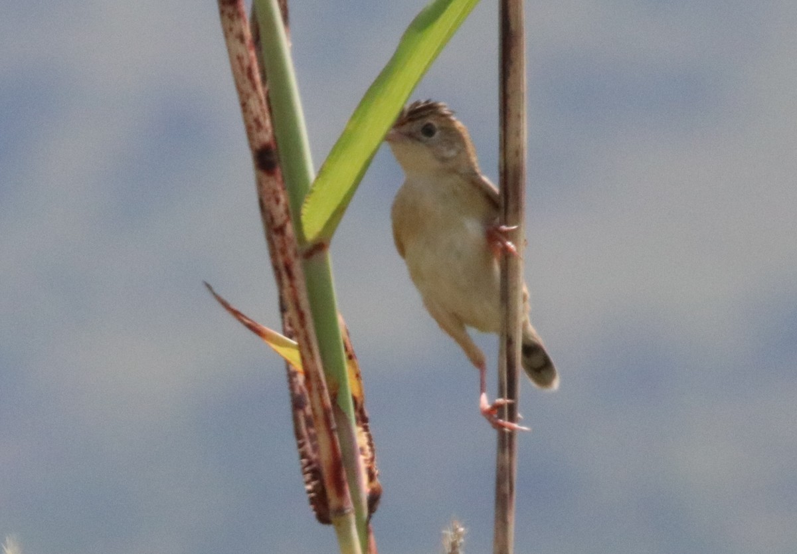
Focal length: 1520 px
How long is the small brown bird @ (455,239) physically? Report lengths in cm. 9.8
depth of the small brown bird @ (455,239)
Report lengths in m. 0.422
